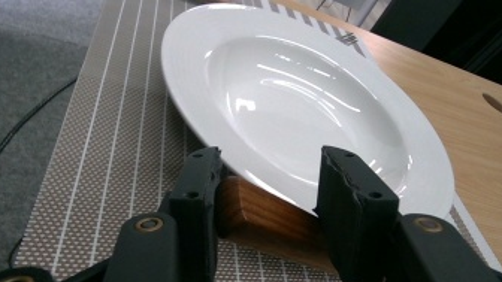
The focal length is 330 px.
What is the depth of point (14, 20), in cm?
112.2
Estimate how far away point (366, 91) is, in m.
0.270
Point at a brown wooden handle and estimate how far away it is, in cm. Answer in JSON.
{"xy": [262, 223], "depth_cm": 9.1}
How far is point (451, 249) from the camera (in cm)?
6.6
